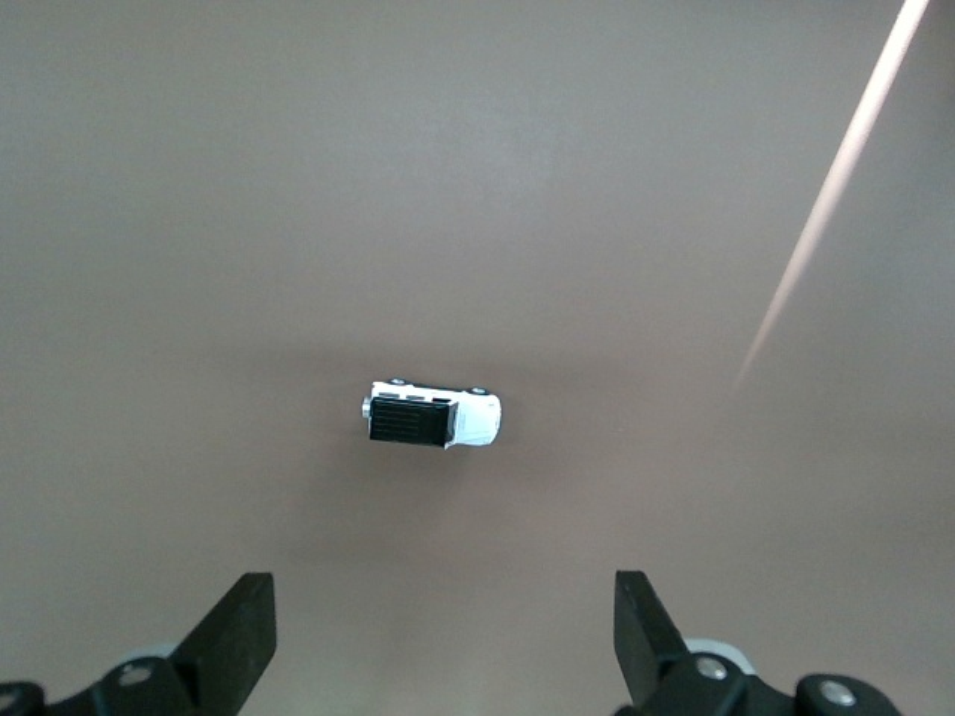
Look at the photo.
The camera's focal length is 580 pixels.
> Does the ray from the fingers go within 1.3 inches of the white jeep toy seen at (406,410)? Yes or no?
no
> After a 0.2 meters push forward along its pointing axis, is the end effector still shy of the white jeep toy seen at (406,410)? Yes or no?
yes
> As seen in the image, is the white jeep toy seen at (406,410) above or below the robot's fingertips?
above
